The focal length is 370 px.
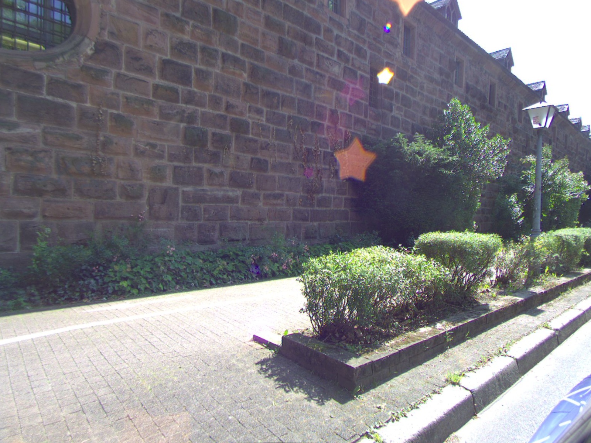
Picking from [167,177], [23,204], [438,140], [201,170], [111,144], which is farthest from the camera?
[438,140]

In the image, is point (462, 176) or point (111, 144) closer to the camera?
point (111, 144)

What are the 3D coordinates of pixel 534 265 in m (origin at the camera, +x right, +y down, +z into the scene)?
(4.78, 0.85, 7.55)

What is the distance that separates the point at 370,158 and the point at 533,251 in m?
5.57

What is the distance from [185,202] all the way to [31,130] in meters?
2.89

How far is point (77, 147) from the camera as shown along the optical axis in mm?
6140

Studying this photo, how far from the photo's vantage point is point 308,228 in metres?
10.1

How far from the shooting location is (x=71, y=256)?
5275 millimetres

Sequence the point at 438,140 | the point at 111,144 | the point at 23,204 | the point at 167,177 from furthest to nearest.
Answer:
the point at 438,140 → the point at 167,177 → the point at 111,144 → the point at 23,204

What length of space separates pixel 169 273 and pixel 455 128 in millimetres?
10332

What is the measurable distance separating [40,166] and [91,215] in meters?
1.08

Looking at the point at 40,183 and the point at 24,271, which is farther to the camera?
the point at 40,183

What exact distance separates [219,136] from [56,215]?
3545 mm

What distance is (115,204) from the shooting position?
6606 mm

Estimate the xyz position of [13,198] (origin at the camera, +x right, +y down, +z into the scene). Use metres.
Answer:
(-4.43, -0.35, 5.56)

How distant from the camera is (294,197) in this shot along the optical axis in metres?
9.66

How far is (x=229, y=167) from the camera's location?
829 cm

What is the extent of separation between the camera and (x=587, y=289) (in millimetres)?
6940

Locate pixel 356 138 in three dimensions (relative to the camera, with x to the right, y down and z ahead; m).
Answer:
(1.87, -2.44, 11.31)

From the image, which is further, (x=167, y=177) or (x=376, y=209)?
(x=376, y=209)

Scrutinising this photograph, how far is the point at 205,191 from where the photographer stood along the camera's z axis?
7862mm

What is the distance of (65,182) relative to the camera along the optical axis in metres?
6.03

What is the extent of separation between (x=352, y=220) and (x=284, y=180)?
3.07m
